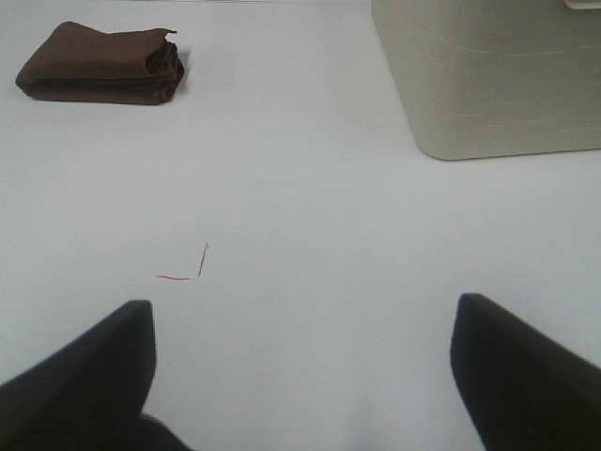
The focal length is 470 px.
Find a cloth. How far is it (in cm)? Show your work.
Location: (82, 65)
Edges: (98, 102), (101, 32)
Apparent span = sqrt((101 - 98)^2 + (102 - 32)^2) = 70 px
Real span: about 8.5 cm
Depth = focal length * real span / apparent span = 470 * 8.5 / 70 = 57.1 cm
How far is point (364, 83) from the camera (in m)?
0.550
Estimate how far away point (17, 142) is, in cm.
49.7
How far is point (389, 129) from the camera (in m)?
0.500
